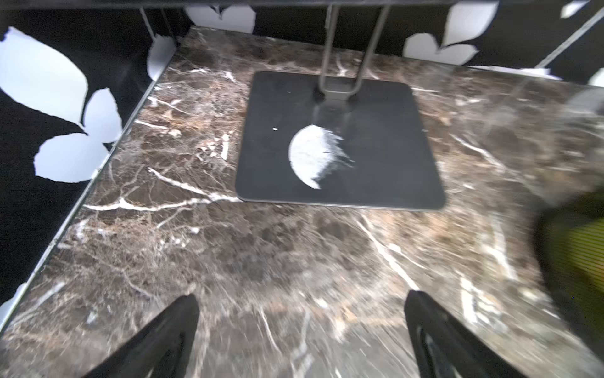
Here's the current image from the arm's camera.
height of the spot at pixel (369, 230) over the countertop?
0.0 cm
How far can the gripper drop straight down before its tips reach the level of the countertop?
12.1 cm
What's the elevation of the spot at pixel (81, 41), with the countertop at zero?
6.6 cm
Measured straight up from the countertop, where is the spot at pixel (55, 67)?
6.5 cm
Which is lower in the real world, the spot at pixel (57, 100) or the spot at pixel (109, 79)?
The spot at pixel (109, 79)
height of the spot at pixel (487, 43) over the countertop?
1.6 cm
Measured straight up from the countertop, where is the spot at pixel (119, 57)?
3.2 cm
